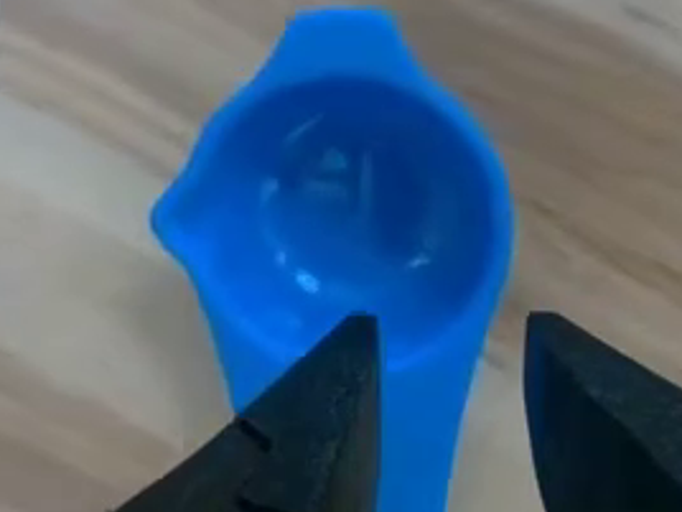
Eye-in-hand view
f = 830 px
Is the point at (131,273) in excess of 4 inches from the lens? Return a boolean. True
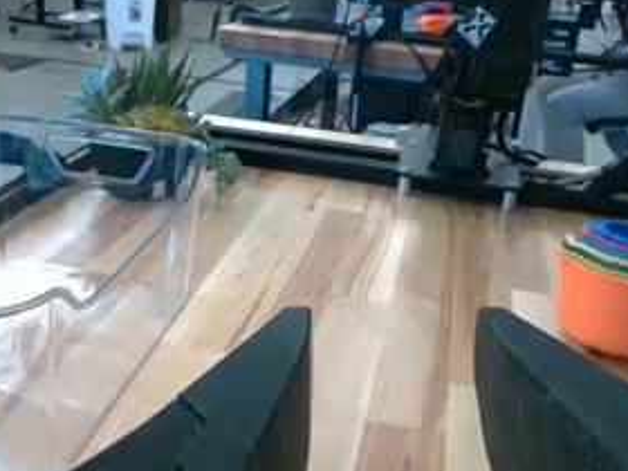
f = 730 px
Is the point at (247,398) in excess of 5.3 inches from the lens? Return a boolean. False
